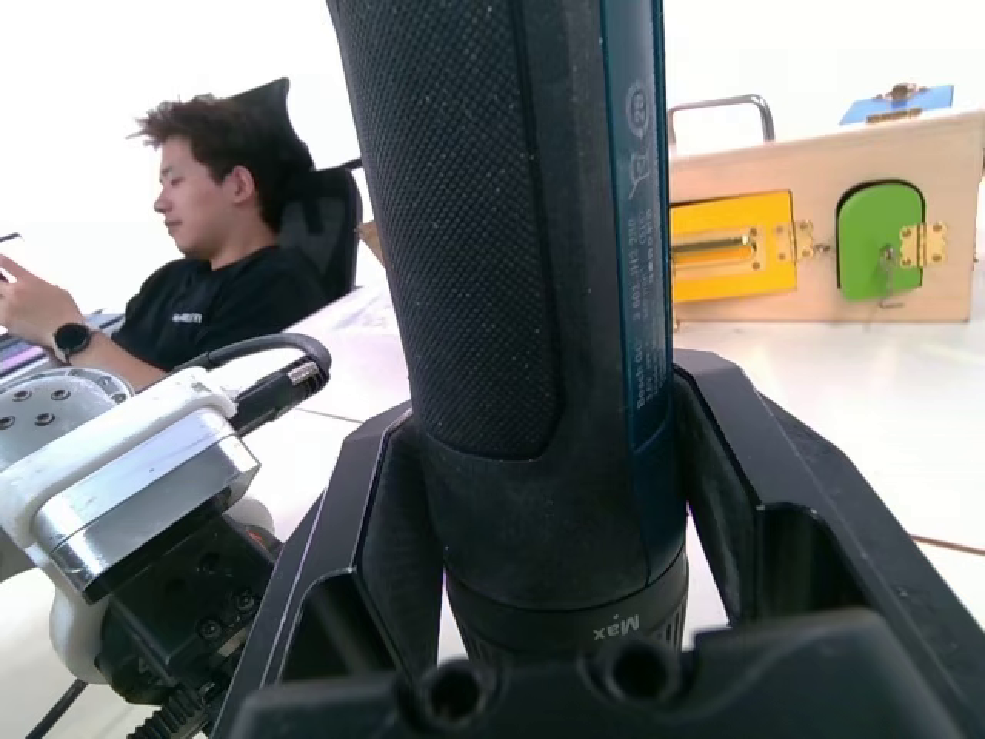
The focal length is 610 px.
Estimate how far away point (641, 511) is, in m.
0.075
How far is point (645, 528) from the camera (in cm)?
7.6
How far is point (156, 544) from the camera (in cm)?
10.5
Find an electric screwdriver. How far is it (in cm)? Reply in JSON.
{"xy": [511, 116], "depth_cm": 5.6}
